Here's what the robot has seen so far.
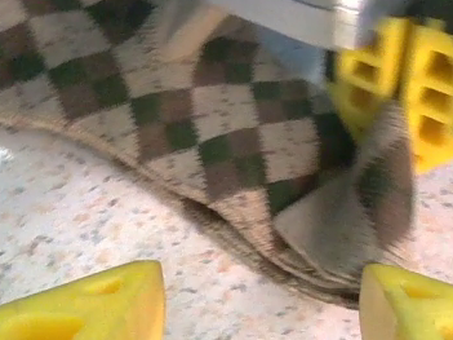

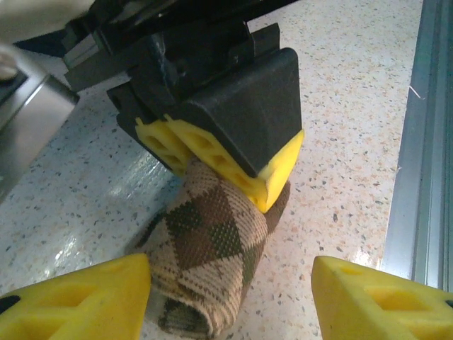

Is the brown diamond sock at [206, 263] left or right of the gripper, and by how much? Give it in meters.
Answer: To line the gripper up with the brown diamond sock at [206, 263], it needs to move 0.008 metres to the left.
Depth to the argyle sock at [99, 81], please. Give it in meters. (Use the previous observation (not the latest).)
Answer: The distance between the lens and the argyle sock at [99, 81] is 0.178 metres.
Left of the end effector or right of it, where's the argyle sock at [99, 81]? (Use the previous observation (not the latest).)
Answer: Relative to the gripper, the argyle sock at [99, 81] is on the left.
